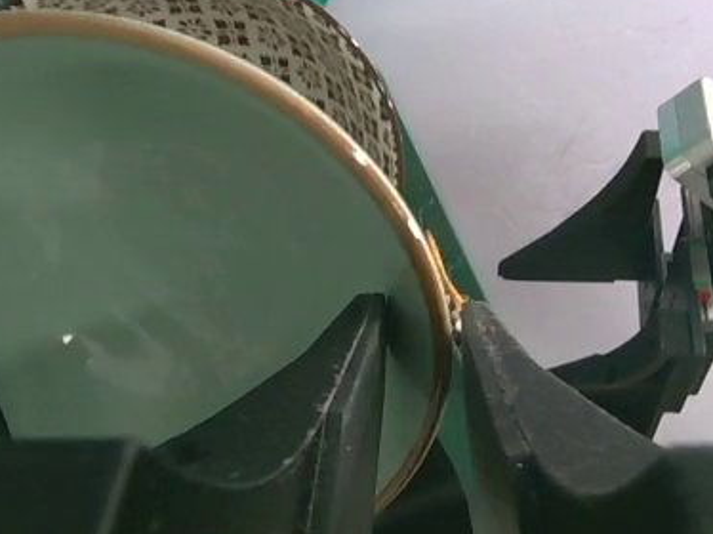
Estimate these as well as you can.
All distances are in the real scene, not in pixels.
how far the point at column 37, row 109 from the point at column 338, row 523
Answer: ~0.086 meters
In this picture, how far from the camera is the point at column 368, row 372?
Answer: ~0.113 meters
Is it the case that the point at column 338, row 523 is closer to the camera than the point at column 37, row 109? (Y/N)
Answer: Y
